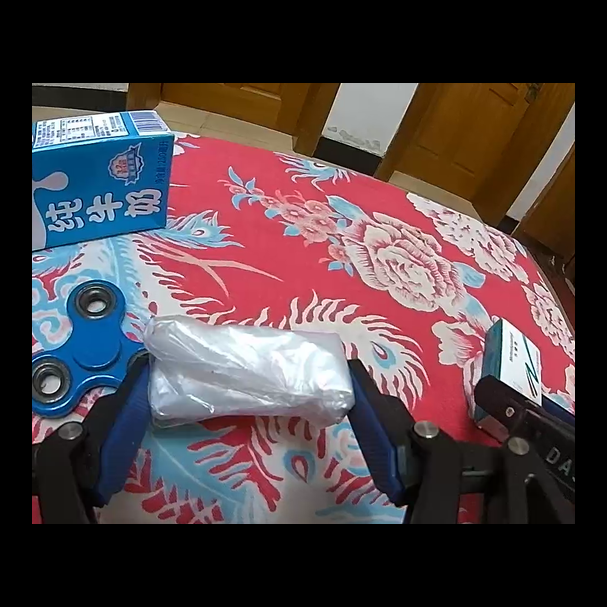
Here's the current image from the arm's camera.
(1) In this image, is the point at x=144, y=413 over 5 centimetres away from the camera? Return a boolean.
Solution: True
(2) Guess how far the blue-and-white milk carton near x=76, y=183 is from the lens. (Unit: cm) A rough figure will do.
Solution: 13 centimetres.
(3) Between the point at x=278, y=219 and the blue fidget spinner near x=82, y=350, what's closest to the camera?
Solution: The blue fidget spinner near x=82, y=350.
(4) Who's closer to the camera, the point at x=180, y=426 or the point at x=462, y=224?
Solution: The point at x=180, y=426.
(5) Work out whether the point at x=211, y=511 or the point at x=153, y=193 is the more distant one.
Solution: The point at x=153, y=193.
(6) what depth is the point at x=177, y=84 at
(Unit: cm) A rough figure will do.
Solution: 146 centimetres.
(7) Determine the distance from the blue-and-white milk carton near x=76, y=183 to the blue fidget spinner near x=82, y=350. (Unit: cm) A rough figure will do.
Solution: 8 centimetres.
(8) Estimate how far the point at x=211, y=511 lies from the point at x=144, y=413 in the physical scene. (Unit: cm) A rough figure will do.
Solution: 5 centimetres.
